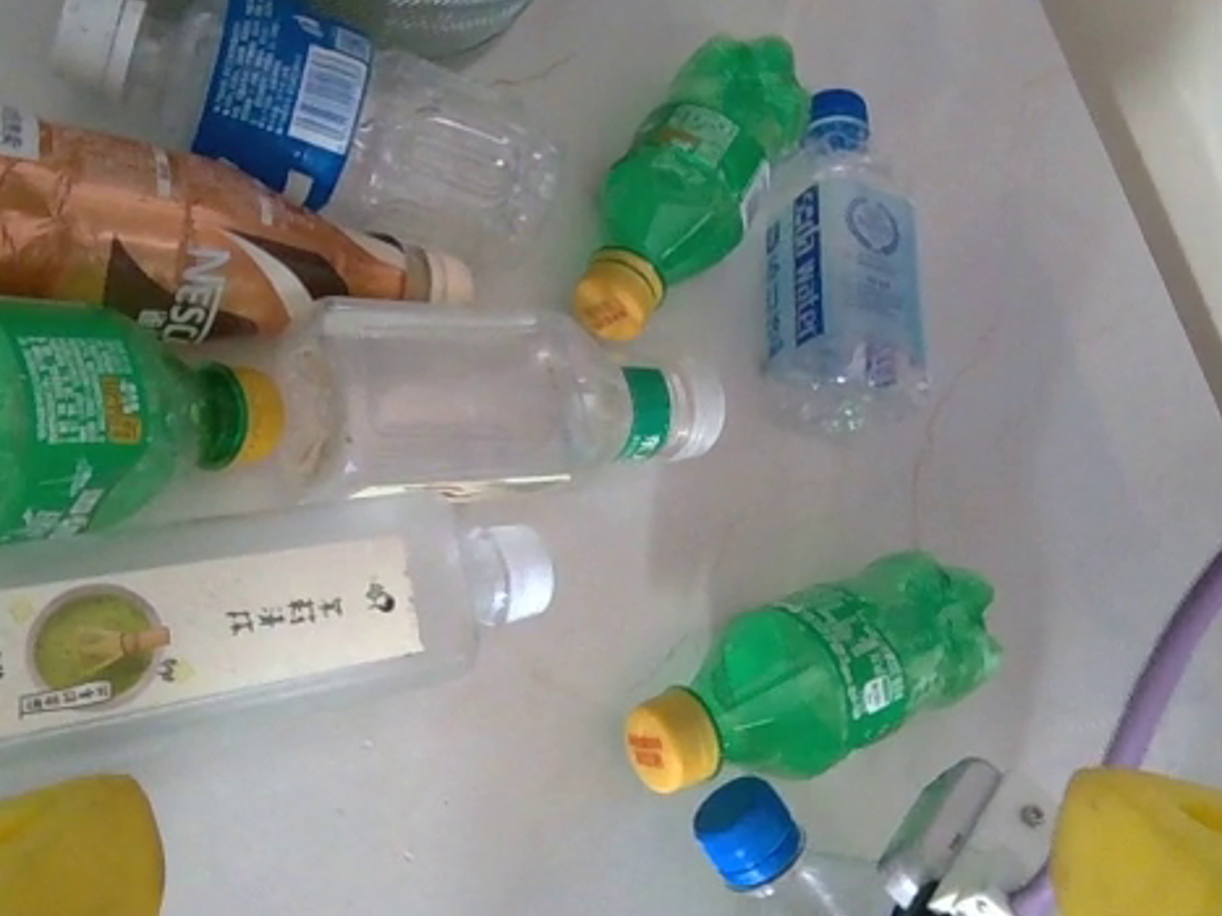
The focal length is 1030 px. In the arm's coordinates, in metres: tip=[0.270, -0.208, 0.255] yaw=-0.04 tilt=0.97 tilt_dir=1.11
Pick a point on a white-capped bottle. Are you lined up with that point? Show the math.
White-capped bottle: pixel (372, 137)
Where the gripper would land if it went straight down: (170, 864)
Offset right in the picture: about 0.019 m
Offset up in the picture: about 0.215 m
Picture right, in the arm's axes = (cos(yaw), sin(yaw)) = (cos(-0.04), sin(-0.04)) = (0.999, -0.040)
Picture up, in the arm's axes = (-sin(yaw), cos(yaw)) = (0.040, 0.999)
Move = offset right * picture right + offset up * picture up = 0.019 * (0.999, -0.040) + 0.215 * (0.040, 0.999) = (0.028, 0.214) m
Target = tip + move = (0.270, -0.208) + (0.028, 0.214) = (0.298, 0.006) m
Distance to move = sqrt(0.028^2 + 0.214^2) = 0.216 m
Lined up (within 0.02 m)? 0.216 >= 0.02, so no
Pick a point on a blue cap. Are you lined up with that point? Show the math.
Blue cap: pixel (747, 830)
Where the gripper would land if it went straight down: (170, 864)
Offset right in the picture: about 0.159 m
Offset up in the picture: about 0.010 m
Picture right, in the arm's axes = (cos(yaw), sin(yaw)) = (cos(-0.04), sin(-0.04)) = (0.999, -0.040)
Picture up, in the arm's axes = (-sin(yaw), cos(yaw)) = (0.040, 0.999)
Move = offset right * picture right + offset up * picture up = 0.159 * (0.999, -0.040) + 0.010 * (0.040, 0.999) = (0.159, 0.004) m
Target = tip + move = (0.270, -0.208) + (0.159, 0.004) = (0.429, -0.204) m
Distance to move = sqrt(0.159^2 + 0.004^2) = 0.159 m
Lined up (within 0.02 m)? 0.159 >= 0.02, so no
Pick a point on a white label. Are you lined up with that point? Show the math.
White label: pixel (71, 652)
Where the gripper would land if it went straight down: (170, 864)
Offset right in the picture: about -0.038 m
Offset up in the picture: about 0.045 m
Picture right, in the arm's axes = (cos(yaw), sin(yaw)) = (cos(-0.04), sin(-0.04)) = (0.999, -0.040)
Picture up, in the arm's axes = (-sin(yaw), cos(yaw)) = (0.040, 0.999)
Move = offset right * picture right + offset up * picture up = -0.038 * (0.999, -0.040) + 0.045 * (0.040, 0.999) = (-0.036, 0.046) m
Target = tip + move = (0.270, -0.208) + (-0.036, 0.046) = (0.234, -0.162) m
Distance to move = sqrt((-0.036)^2 + 0.046^2) = 0.058 m
Lined up (within 0.02 m)? 0.058 >= 0.02, so no
